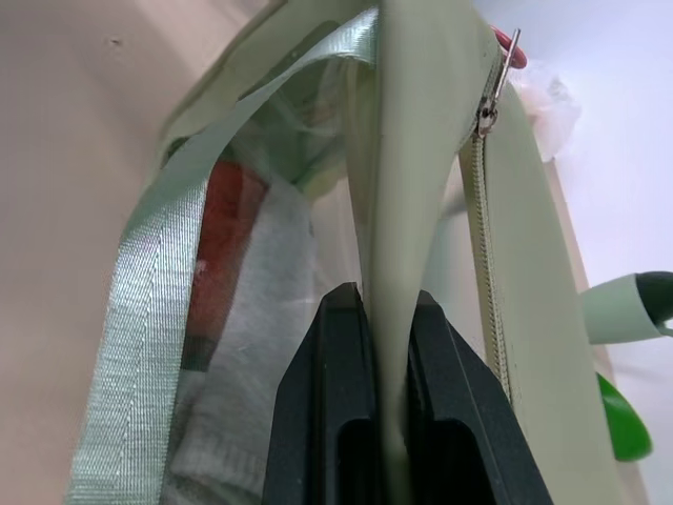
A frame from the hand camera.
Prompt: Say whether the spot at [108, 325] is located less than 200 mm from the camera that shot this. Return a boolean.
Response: true

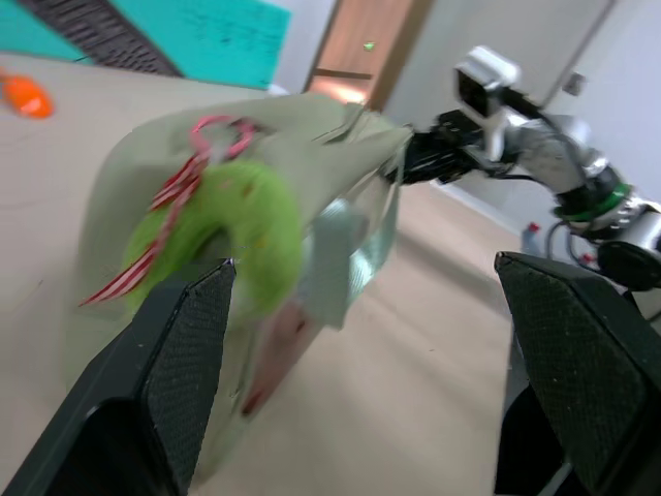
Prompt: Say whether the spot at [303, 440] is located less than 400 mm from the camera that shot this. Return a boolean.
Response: true

